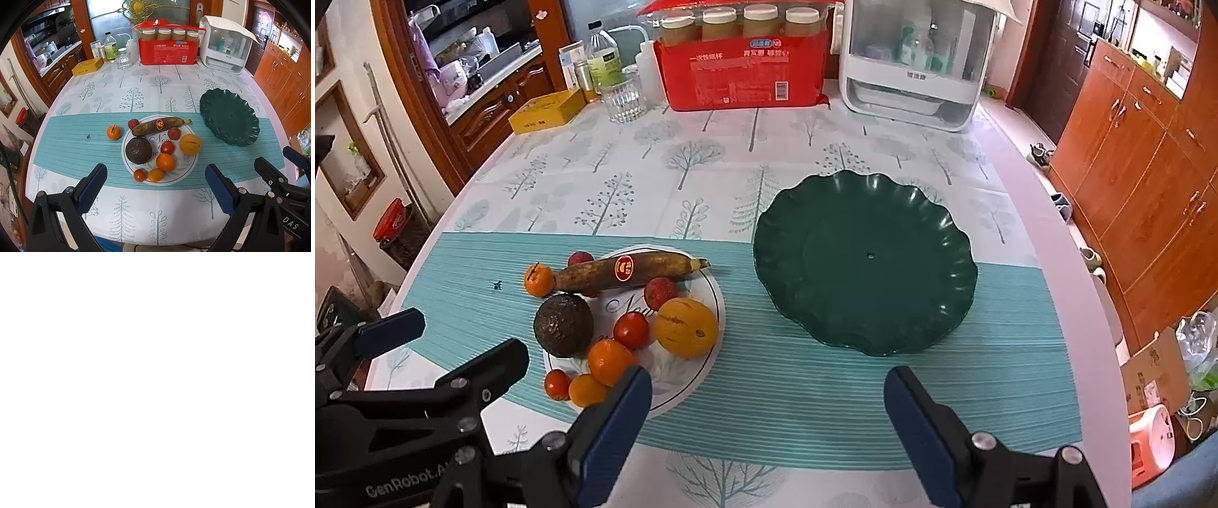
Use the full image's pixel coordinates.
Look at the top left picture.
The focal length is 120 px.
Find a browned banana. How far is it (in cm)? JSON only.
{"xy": [159, 126], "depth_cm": 30.0}
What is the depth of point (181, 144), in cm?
27.2
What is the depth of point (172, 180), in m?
0.263
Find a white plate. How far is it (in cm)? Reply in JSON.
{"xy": [187, 166], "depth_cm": 27.8}
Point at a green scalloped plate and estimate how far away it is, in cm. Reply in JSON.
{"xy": [229, 116], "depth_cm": 34.4}
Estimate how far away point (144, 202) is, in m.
0.236
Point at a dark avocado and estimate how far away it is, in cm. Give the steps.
Position in the image: (138, 151)
Edges: (125, 151), (152, 151)
Span in pixels = 152 − 125 = 27 px
Real span ≈ 6.0 cm
Distance = focal length × real span / span in pixels = 120 × 6.0 / 27 = 26.7 cm
